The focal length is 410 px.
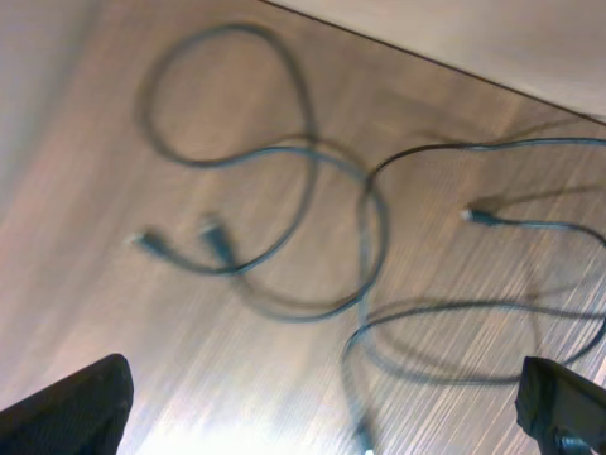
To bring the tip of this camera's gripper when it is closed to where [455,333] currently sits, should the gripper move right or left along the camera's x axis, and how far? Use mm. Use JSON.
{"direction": "right", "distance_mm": 100}

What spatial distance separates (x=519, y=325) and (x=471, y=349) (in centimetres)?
3.6

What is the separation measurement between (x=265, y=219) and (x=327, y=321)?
0.310 ft

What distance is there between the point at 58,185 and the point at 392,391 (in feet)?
1.156

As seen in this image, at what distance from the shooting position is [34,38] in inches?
15.35

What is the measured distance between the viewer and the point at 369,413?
29.2 centimetres

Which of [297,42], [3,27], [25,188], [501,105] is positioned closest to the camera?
[501,105]

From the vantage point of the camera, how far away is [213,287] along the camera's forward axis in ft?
1.117

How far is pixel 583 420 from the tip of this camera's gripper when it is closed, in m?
0.051

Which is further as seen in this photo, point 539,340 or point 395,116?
point 395,116

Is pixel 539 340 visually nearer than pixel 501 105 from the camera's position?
Yes

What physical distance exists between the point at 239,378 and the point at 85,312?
15.8 centimetres

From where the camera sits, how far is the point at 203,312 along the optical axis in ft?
1.117

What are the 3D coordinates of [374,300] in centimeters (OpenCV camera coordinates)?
(5.3, 5.3, 29.9)

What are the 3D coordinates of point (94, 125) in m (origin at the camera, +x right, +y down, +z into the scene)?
(-0.196, -0.096, 0.398)

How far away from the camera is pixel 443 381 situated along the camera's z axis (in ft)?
0.914

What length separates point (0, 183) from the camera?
0.425 meters

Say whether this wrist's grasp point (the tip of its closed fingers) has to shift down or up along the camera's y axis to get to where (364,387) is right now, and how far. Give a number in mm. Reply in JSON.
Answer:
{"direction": "down", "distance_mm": 81}

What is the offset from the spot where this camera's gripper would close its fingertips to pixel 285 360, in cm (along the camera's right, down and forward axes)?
(-1.9, 6.7, 22.0)

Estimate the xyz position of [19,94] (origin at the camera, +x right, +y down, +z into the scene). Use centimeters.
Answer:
(-26.5, -12.5, 40.1)

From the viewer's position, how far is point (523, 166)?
0.277 meters

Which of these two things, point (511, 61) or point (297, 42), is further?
point (297, 42)

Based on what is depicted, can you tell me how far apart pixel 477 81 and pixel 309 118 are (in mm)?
131

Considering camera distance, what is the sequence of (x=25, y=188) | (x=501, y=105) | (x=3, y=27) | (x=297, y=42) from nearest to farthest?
1. (x=501, y=105)
2. (x=297, y=42)
3. (x=3, y=27)
4. (x=25, y=188)

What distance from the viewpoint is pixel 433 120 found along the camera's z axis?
30.0cm

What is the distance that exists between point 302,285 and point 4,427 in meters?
0.258

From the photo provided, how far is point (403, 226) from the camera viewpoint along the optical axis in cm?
29.9
